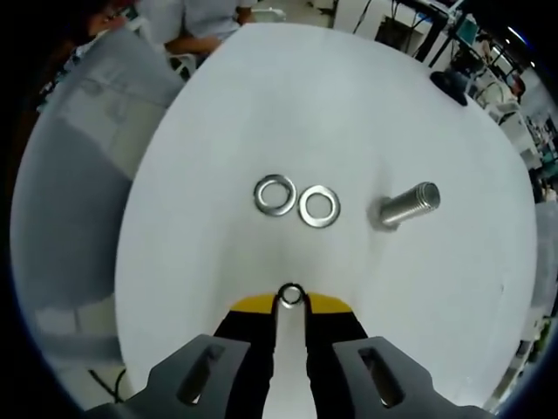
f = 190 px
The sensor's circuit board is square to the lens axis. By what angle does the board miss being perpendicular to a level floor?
Approx. 76 degrees.
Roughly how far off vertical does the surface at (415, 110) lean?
Approx. 90 degrees.
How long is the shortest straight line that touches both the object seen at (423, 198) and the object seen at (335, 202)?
Approx. 3.0 centimetres.
